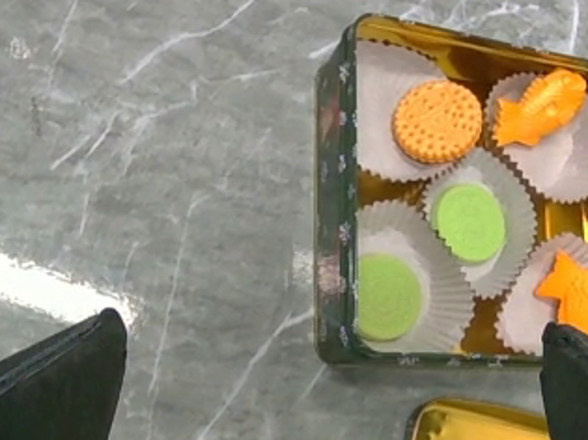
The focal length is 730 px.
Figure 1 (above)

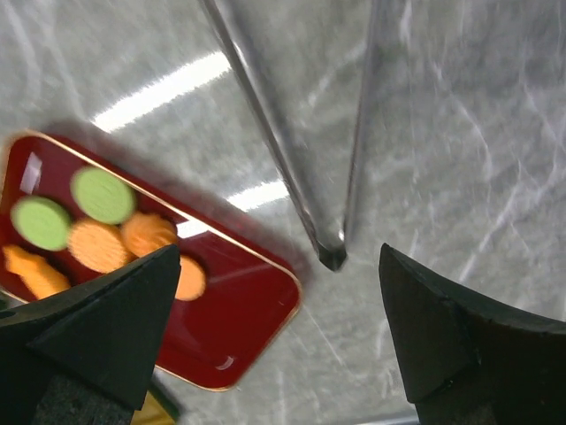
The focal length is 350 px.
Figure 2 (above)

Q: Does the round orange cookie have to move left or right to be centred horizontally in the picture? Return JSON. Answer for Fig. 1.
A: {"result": "left"}
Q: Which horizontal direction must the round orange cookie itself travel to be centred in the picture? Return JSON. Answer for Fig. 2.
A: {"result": "right"}
